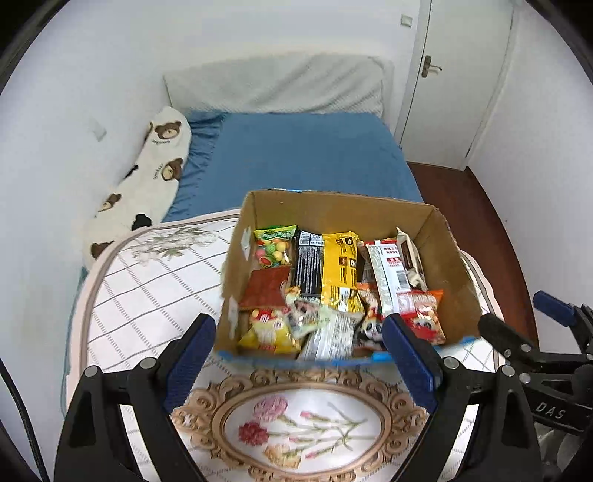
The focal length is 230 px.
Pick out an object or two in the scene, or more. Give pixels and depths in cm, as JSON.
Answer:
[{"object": "cardboard box", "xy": [450, 259], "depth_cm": 32.0}]

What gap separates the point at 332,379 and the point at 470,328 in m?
0.21

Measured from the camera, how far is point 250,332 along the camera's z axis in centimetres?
28.8

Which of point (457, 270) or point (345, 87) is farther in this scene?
point (345, 87)

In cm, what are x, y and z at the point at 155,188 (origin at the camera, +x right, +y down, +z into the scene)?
(-67.3, -28.8, 89.7)

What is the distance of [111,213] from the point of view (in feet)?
2.47

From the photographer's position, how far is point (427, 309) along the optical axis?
0.992ft

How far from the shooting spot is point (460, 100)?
1.15 metres

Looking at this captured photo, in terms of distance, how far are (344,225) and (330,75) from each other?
127.8 centimetres

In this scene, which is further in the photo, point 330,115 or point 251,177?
point 330,115

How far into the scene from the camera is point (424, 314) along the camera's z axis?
0.30 metres

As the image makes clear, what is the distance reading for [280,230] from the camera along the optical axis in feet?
1.27

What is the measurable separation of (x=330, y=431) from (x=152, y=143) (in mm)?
1389

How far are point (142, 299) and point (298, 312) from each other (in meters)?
0.25

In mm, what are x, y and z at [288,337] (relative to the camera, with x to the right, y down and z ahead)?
(-13, 109, 272)

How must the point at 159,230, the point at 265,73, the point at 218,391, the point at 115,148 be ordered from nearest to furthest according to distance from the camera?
the point at 218,391
the point at 159,230
the point at 115,148
the point at 265,73

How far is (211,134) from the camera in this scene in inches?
46.33

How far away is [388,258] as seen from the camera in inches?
13.53
